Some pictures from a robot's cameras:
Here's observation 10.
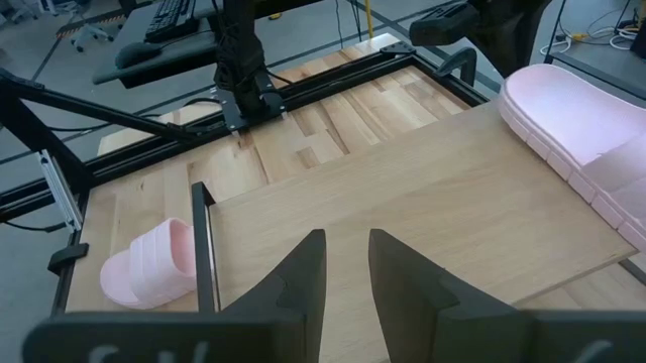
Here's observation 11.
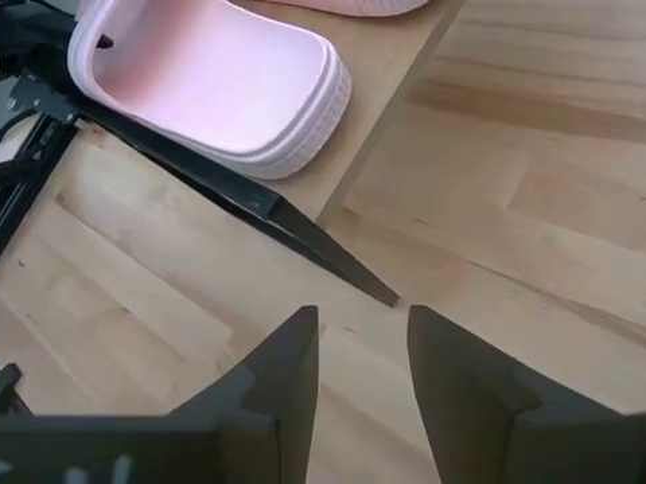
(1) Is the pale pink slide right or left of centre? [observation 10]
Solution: left
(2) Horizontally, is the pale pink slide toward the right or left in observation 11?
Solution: left
